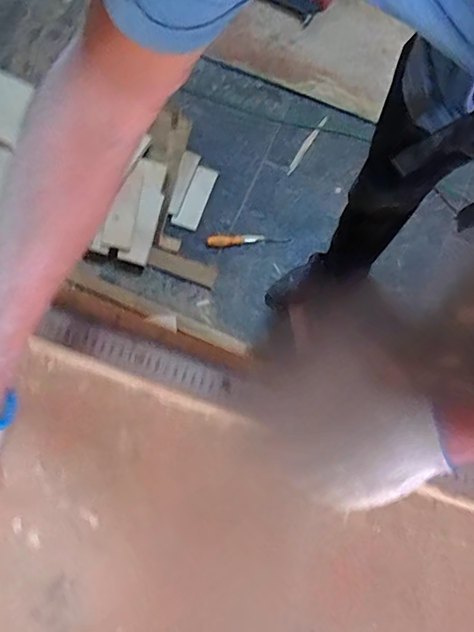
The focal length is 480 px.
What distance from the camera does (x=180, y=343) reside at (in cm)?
136.6

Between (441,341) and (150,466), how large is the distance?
1051 mm

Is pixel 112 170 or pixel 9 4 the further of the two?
pixel 9 4

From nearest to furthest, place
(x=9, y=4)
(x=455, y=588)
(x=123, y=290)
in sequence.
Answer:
(x=455, y=588), (x=123, y=290), (x=9, y=4)

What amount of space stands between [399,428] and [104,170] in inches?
13.58

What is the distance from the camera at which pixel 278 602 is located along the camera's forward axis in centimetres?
50.0

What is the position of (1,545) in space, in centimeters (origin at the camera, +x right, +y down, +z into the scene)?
(-24.9, 24.3, 51.1)

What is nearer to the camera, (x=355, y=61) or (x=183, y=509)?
(x=183, y=509)

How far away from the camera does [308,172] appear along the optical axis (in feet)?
4.77

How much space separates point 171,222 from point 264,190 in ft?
0.98

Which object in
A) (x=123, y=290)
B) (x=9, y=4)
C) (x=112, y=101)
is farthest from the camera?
(x=9, y=4)

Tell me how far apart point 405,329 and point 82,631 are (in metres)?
1.09

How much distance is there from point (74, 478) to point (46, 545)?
71 mm

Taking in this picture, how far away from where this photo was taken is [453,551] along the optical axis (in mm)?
516

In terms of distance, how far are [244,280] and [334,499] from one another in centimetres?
99.7

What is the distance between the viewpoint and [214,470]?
539mm

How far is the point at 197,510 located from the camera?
0.53 metres

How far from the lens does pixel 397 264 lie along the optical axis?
1.30m

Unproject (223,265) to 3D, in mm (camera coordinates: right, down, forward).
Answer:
(-40, -149, 1425)

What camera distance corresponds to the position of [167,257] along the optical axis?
1.40 m

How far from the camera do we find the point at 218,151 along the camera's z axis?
1430mm

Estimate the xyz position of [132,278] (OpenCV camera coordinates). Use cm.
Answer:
(-29.5, -10.6, 136.8)

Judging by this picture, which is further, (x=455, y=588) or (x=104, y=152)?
(x=455, y=588)
